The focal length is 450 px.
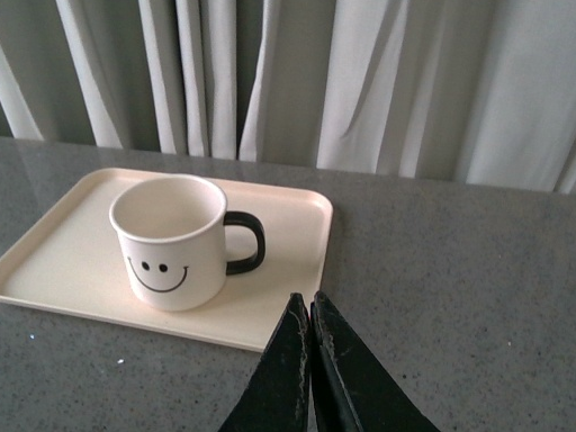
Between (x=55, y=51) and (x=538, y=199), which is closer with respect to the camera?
(x=538, y=199)

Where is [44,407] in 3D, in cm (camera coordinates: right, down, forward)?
(-17.5, 13.8, 31.6)

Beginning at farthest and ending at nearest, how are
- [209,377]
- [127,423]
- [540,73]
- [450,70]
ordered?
[450,70] → [540,73] → [209,377] → [127,423]

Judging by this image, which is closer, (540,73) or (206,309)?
(206,309)

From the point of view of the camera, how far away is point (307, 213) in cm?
51.6

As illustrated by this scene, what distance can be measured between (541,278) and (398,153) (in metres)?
0.216

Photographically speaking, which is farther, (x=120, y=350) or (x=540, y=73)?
(x=540, y=73)

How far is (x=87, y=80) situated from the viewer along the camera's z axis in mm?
574

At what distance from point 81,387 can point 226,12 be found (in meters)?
0.392

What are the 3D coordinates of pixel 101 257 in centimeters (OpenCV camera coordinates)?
(-18.8, 4.1, 44.6)

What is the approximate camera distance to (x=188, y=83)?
21.60 inches

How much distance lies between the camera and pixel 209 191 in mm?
393

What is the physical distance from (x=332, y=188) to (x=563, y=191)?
28.3 cm

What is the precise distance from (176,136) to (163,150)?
3.8cm

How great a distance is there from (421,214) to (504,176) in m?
0.127

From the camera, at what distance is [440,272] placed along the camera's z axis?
1.454 feet

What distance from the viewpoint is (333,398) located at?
0.076 m

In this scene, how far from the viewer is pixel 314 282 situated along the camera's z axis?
1.393ft

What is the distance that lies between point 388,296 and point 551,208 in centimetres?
26.3

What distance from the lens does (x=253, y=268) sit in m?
0.416

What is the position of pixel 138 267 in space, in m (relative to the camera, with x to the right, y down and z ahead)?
(-0.119, 0.041, 0.355)

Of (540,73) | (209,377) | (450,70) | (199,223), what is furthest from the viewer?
(450,70)

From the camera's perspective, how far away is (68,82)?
2.019ft
